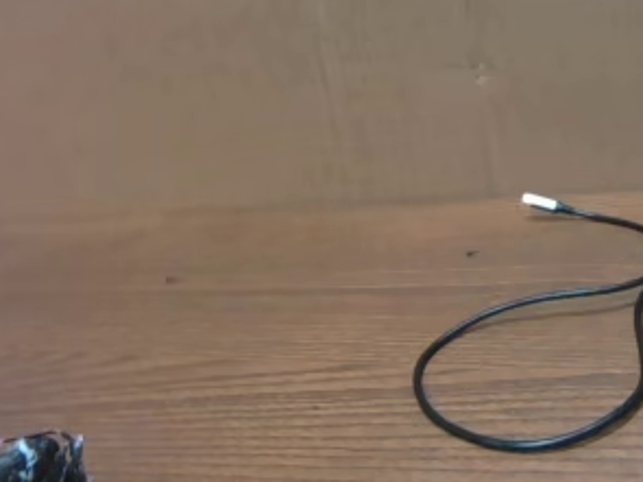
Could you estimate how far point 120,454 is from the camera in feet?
1.449

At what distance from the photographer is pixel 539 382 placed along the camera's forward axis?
0.390 meters

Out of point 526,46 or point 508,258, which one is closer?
point 508,258

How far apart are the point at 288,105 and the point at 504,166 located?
0.216 meters

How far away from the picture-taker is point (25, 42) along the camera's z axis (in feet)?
2.622

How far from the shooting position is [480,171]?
24.86 inches

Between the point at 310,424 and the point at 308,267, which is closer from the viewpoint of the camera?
the point at 310,424

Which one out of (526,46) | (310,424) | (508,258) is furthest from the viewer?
(526,46)

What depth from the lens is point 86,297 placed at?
0.664 meters

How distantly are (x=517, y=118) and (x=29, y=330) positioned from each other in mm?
447

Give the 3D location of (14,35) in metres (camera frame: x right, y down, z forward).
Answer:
(-0.319, -0.218, 0.802)

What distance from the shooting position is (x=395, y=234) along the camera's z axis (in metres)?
0.617

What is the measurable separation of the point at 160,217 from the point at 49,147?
0.516 feet

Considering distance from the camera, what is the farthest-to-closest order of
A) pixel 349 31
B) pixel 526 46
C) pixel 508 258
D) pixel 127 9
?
pixel 127 9 > pixel 349 31 > pixel 526 46 > pixel 508 258

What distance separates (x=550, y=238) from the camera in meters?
0.538

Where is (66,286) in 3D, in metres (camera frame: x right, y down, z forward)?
(-0.229, 0.041, 0.697)

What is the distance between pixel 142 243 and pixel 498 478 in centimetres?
50.8

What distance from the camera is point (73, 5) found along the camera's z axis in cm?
75.0

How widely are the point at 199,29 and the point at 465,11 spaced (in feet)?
0.867

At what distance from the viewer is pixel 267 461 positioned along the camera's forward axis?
1.302 ft

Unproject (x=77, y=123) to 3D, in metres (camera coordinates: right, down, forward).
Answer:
(-0.260, -0.129, 0.821)

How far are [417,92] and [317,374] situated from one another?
28.8cm

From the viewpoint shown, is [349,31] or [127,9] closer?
[349,31]
